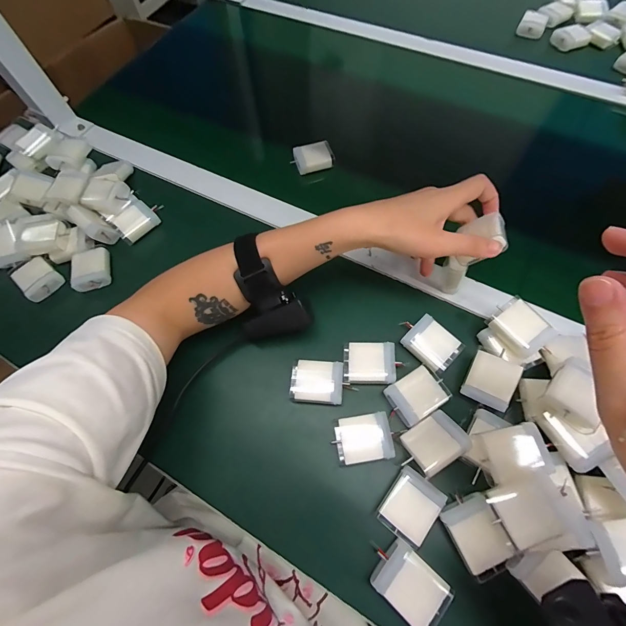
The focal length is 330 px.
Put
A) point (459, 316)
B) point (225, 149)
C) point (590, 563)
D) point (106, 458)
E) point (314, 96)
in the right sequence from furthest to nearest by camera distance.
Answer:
point (314, 96)
point (225, 149)
point (459, 316)
point (590, 563)
point (106, 458)

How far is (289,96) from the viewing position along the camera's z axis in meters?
1.726

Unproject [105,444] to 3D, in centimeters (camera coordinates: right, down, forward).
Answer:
(-13.6, 8.6, 21.7)

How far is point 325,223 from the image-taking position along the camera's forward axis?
29.4 cm

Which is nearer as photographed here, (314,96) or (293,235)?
(293,235)

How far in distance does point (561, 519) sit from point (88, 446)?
334mm

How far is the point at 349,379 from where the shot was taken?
33.1 centimetres

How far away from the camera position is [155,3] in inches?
55.24

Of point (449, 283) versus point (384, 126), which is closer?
point (449, 283)

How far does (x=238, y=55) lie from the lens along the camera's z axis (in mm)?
791

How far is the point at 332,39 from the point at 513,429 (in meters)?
1.813

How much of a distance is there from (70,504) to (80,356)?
0.300 ft

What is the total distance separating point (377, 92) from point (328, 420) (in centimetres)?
181.0

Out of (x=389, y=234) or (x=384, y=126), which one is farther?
(x=384, y=126)

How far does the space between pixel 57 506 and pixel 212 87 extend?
0.893m

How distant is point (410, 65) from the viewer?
152.5cm

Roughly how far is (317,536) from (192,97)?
0.889 meters

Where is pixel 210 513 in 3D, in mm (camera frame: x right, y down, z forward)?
(-123, 241, 399)

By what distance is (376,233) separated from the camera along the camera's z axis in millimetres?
286

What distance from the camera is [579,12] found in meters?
0.590

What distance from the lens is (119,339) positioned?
0.816ft

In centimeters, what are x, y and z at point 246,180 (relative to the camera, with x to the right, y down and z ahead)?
(-21.0, -41.7, 104.3)

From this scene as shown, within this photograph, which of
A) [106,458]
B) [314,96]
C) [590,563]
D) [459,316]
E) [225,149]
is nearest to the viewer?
[106,458]
